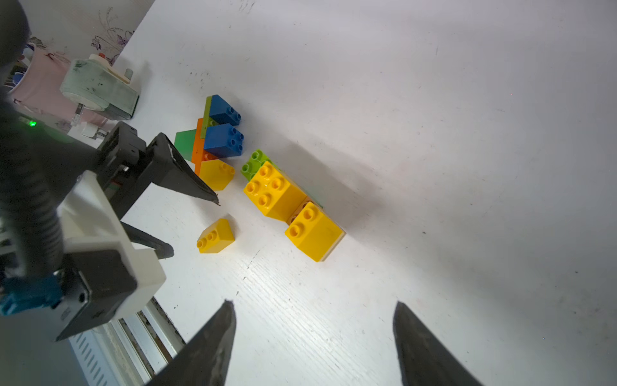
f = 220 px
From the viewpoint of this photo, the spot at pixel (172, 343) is 28 centimeters away.
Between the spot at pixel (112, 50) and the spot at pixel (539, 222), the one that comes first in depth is the spot at pixel (539, 222).
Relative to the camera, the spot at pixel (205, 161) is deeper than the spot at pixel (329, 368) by 7 centimeters.
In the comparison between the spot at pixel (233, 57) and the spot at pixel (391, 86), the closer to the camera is the spot at pixel (391, 86).
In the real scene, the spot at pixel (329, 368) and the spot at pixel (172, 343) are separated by 21 centimeters, point to point.
